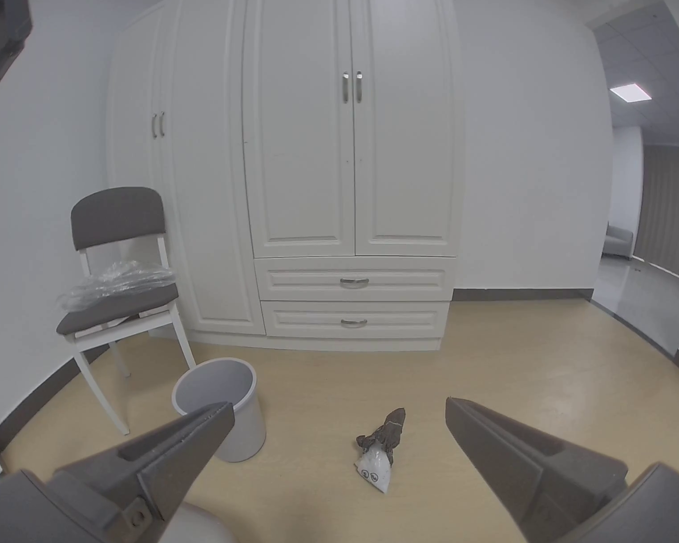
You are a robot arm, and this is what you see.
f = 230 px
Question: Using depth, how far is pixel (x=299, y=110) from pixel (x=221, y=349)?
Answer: Around 108.4 centimetres

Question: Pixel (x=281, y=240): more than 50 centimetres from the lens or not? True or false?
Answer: True

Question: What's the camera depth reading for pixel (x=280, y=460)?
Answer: Around 51.3 centimetres

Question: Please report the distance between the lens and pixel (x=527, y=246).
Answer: Around 132.7 centimetres

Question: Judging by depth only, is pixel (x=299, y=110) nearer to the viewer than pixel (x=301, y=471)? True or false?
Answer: False

